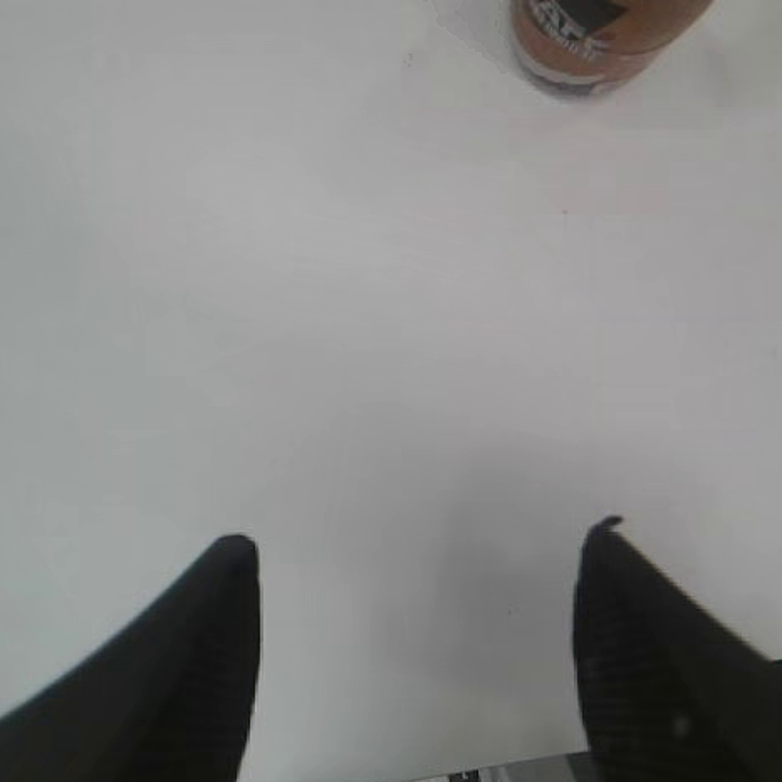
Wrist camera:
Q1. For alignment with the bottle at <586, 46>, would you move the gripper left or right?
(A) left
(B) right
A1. (B) right

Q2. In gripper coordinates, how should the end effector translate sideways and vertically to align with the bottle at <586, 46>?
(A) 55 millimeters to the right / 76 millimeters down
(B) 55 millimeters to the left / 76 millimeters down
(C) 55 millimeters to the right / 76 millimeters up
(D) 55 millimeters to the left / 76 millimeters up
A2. (C) 55 millimeters to the right / 76 millimeters up

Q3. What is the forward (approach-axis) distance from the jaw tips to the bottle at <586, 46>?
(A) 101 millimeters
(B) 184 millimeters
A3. (B) 184 millimeters

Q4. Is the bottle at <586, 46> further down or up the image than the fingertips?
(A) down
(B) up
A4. (B) up

